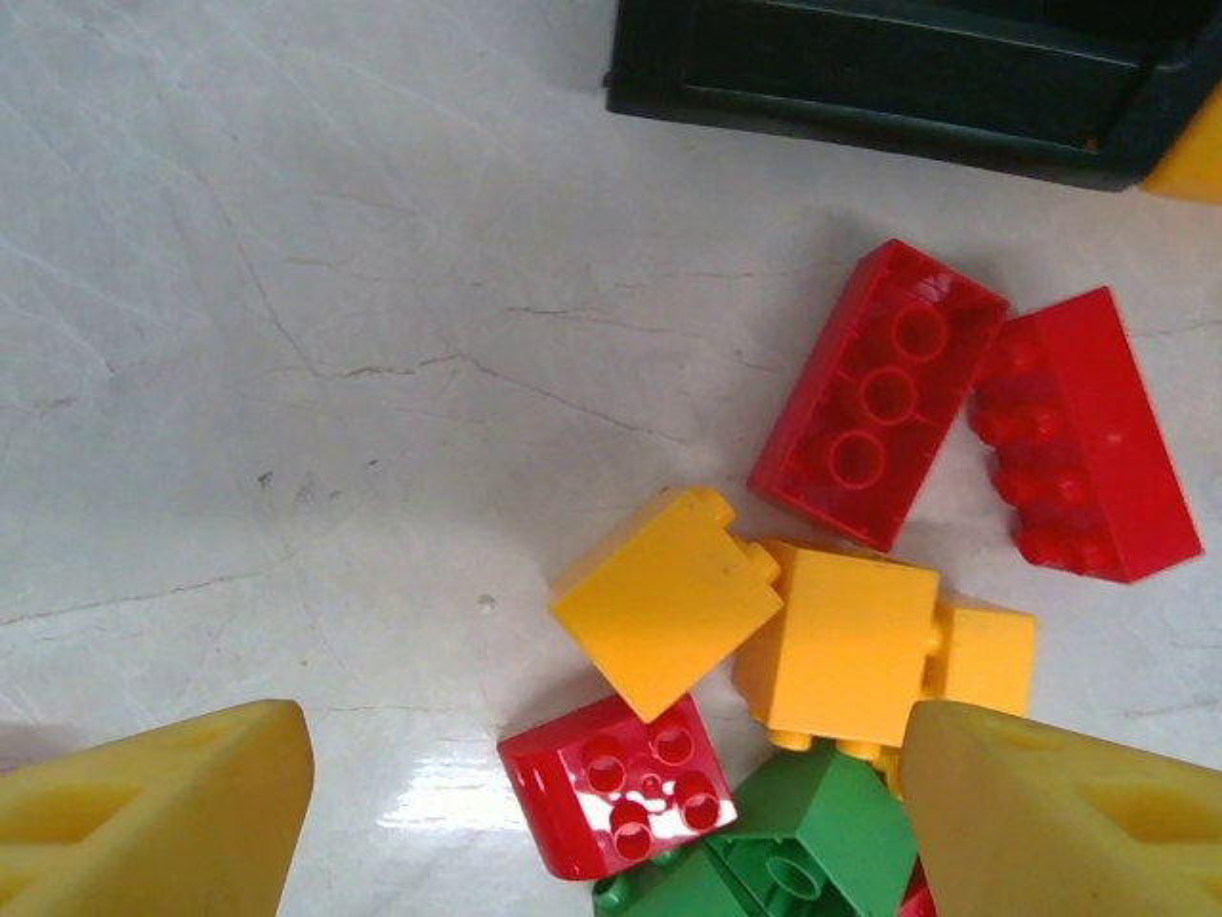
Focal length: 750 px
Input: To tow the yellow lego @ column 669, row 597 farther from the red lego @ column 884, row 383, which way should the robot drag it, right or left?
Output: Left
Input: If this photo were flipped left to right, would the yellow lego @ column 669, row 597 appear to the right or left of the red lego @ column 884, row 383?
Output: Right
